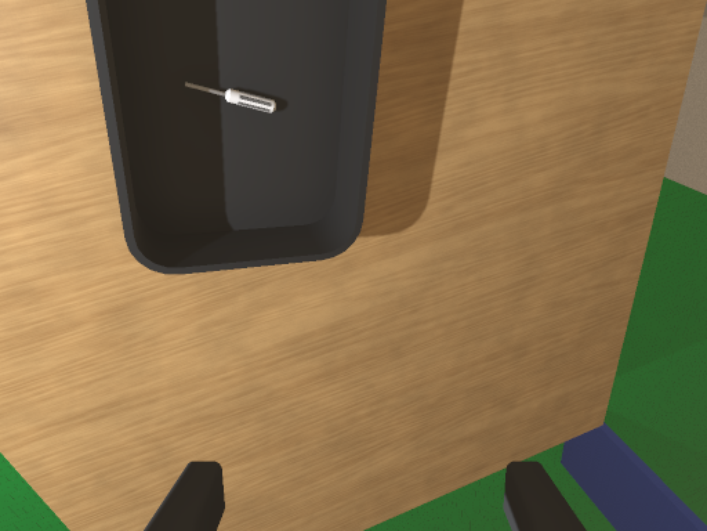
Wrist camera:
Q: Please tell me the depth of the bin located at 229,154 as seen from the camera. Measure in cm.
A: ~41.9cm
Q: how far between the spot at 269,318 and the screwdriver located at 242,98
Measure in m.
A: ~0.232m
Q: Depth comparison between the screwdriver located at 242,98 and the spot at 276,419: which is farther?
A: the spot at 276,419
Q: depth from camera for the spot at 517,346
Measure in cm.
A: ~69.6cm
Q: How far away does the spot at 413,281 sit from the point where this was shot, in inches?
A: ~22.3in
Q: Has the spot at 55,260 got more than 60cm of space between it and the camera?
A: nope
